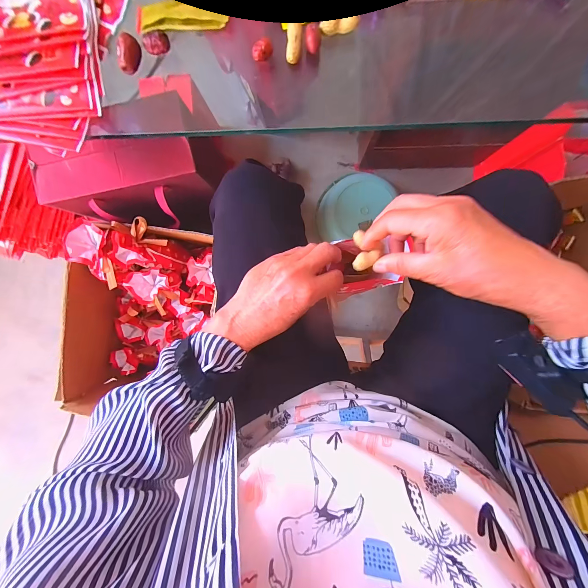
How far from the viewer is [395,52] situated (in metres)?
1.016

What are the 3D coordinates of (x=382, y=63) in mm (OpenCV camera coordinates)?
(361, -939, 1038)

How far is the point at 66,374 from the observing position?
0.520 m

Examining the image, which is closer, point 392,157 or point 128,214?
point 128,214

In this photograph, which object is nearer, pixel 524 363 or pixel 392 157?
pixel 524 363

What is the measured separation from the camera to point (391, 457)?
20.7 centimetres

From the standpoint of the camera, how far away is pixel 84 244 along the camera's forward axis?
471 mm

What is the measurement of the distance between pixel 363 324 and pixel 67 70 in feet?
2.295

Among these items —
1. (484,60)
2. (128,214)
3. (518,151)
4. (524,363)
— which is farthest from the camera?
(484,60)

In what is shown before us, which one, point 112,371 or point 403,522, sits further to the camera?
point 112,371

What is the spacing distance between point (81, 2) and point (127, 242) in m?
0.308

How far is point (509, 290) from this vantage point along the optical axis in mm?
179

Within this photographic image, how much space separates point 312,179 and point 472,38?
0.904 metres

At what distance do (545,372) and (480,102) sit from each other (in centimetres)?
141.9

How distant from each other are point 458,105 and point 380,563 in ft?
5.191

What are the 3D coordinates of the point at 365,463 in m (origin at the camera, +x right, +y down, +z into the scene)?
(0.054, 0.129, 0.194)

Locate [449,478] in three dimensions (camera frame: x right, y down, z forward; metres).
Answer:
(0.117, 0.139, 0.191)

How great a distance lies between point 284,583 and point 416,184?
985 mm

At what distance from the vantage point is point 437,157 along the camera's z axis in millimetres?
647

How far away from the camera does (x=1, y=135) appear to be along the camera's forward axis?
313 millimetres

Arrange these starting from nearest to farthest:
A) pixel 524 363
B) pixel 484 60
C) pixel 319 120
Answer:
1. pixel 524 363
2. pixel 319 120
3. pixel 484 60

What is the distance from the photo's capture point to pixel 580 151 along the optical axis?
0.465 m

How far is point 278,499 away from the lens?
0.189 metres
